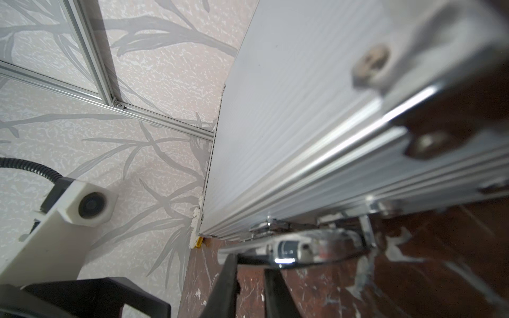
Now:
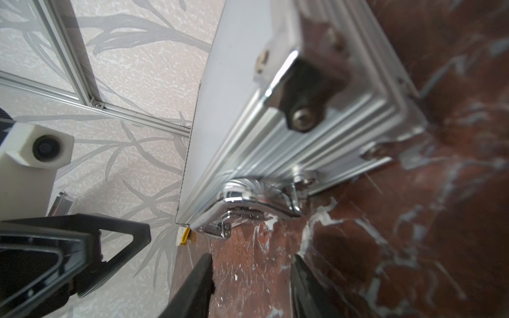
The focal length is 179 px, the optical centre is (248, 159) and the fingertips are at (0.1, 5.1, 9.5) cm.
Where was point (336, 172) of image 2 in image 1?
[425, 202]
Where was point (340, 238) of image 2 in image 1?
[420, 281]
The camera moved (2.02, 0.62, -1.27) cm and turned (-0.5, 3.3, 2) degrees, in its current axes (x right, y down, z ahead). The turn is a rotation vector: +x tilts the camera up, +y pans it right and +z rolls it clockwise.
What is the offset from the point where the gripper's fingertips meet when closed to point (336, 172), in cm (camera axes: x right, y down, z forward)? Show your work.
Same point in image 1: (425, 202)
Lens distortion: small
Without the rotation = (425, 202) rotated by (0.5, -3.3, -2) degrees = (407, 192)
Disparity in x = 407 - 336 = 71 px
Pixels from centre = 407 - 248 = 159 px
Depth = (focal length × move right - pixels from centre × move ahead) / disparity = (179 × 2.02 - 159 × (-1.27)) / 71 = (361.58 - (-201.93)) / 71 = 563.51 / 71 = 7.9 cm
Right of the camera = (x - centre x) × depth / focal length = (336 - 248) × 7.9 / 179 = 3.9 cm
Down from the camera = (y - centre y) × depth / focal length = (172 - 159) × 7.9 / 179 = 0.6 cm
Offset = (right, down, depth) - fingertips = (3.9, 0.6, 7.9) - (0.1, 5.1, 9.5) = (3.8, -4.5, -1.6) cm
Between the fingers? no
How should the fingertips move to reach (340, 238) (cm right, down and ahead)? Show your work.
Same point in image 1: (420, 281)
Lens distortion: small
Without the rotation = (420, 281) rotated by (0.5, -3.3, -2) degrees = (404, 267)
Disparity in x = 404 - 340 = 64 px
Pixels from centre = 404 - 248 = 156 px
Depth = (focal length × move right - pixels from centre × move ahead) / disparity = (179 × 2.02 - 156 × (-1.27)) / 64 = (361.58 - (-198.12)) / 64 = 559.7 / 64 = 8.7 cm
Right of the camera ≈ 4.5 cm
Down from the camera ≈ 3.6 cm
Offset = (right, down, depth) - fingertips = (4.5, 3.6, 8.7) - (0.1, 5.1, 9.5) = (4.4, -1.5, -0.8) cm
Between the fingers? maybe
